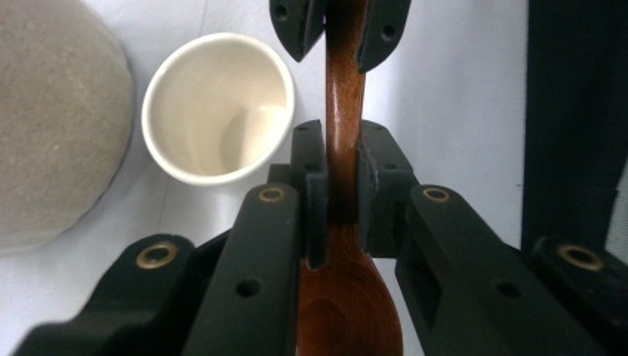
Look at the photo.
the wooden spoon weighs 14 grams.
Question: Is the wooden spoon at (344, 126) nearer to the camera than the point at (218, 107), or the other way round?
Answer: The wooden spoon.

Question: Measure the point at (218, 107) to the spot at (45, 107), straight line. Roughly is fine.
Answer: ~7 centimeters.

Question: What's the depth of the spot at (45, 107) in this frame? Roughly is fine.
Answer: ~13 centimeters.

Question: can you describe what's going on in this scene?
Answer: a black gripper is holding a glossy reddish-brown wooden spoon by its handle over a pale surface. a small cream cup sits to the left of the spoon, next to a larger speckled beige round object. there's a dark strip along the right side.

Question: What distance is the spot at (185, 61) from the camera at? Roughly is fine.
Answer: ~13 centimeters.

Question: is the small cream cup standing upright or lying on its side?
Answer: the small cream cup is standing upright.

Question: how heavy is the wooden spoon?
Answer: 14 grams

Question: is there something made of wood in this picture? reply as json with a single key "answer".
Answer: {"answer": "yes"}

